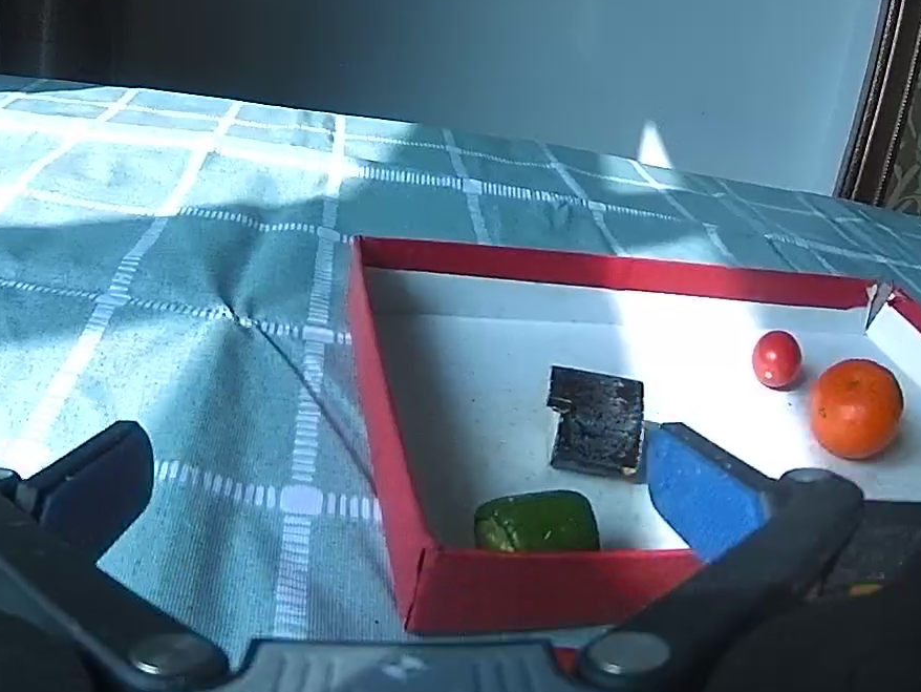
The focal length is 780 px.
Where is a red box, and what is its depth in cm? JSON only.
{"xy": [530, 588], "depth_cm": 18.0}
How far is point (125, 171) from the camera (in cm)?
45.0
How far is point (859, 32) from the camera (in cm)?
99.3
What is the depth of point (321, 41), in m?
1.214
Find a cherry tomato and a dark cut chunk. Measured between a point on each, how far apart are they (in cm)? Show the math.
Cherry tomato: pixel (778, 359), depth ~ 32.8 cm
Dark cut chunk: pixel (595, 420), depth ~ 24.4 cm
Offset across the image ~ 11.1 cm
Depth offset = 32.8 - 24.4 = 8.4 cm
Total distance = sqrt(offset across the image**2 + depth offset**2) = sqrt(11.1**2 + 8.4**2) = 13.9 cm
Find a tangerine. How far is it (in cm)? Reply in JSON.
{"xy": [857, 410], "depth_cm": 28.4}
